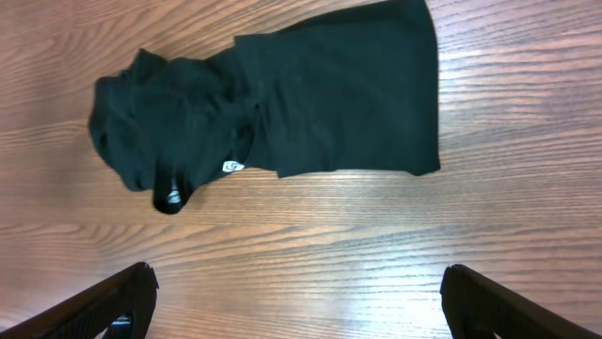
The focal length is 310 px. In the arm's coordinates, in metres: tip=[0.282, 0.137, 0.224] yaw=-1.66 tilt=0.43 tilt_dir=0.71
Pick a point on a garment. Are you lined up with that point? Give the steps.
Garment: at (310, 100)
Spot straight below the gripper: (370, 172)
Gap right in the image: about -0.056 m
Gap up in the image: about 0.072 m
Image right, in the arm's axes = (cos(yaw), sin(yaw)) = (cos(-1.66), sin(-1.66)) = (-0.089, -0.996)
Image up, in the arm's axes = (-sin(yaw), cos(yaw)) = (0.996, -0.089)
Move = gap right * image right + gap up * image up = -0.056 * (-0.089, -0.996) + 0.072 * (0.996, -0.089) = (0.077, 0.049) m
Goal = tip + move = (0.282, 0.137) + (0.077, 0.049) = (0.359, 0.186) m
Length of the move = sqrt(0.077^2 + 0.049^2) = 0.091 m
Lined up (within 0.02 m)? 0.091 >= 0.02, so no
